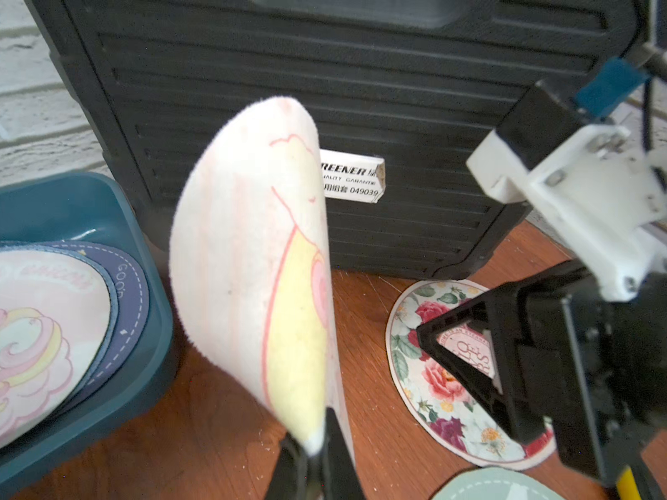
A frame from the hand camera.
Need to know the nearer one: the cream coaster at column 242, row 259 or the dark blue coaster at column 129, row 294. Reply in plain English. In this photo, of the cream coaster at column 242, row 259 and the dark blue coaster at column 129, row 294, the one closer to the camera is the cream coaster.
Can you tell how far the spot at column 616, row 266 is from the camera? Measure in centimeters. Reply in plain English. Looking through the camera, the spot at column 616, row 266 is about 11.1cm away.
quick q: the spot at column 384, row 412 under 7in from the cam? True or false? false
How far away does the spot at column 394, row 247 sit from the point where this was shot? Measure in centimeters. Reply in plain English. The spot at column 394, row 247 lies at roughly 28.8cm from the camera.
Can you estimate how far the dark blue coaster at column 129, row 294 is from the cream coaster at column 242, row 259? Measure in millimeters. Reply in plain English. In the real scene, the cream coaster at column 242, row 259 and the dark blue coaster at column 129, row 294 are separated by 279mm, point to point.
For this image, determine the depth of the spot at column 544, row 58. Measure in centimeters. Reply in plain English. The camera sees the spot at column 544, row 58 at a depth of 16.2cm.
